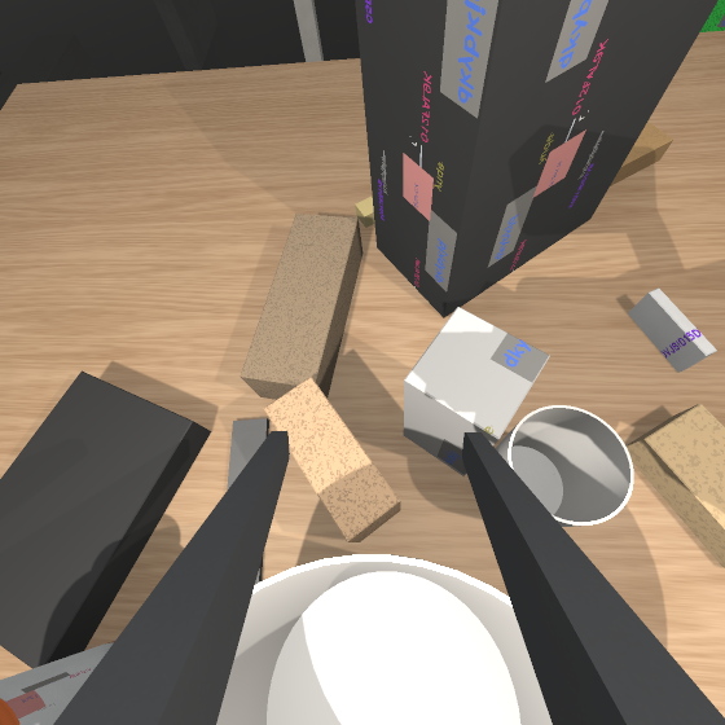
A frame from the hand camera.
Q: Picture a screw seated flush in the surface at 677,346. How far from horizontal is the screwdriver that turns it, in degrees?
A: 0
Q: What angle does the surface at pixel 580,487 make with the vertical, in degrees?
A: 2
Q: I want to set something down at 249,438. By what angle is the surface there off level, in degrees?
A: 0
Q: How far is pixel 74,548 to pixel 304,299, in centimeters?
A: 23.8
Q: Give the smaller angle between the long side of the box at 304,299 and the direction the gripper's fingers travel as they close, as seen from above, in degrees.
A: 79
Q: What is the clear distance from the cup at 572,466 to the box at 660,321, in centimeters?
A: 12.8
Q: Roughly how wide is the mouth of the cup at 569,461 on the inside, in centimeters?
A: 5.9
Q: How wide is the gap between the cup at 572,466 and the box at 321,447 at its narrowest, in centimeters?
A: 6.0
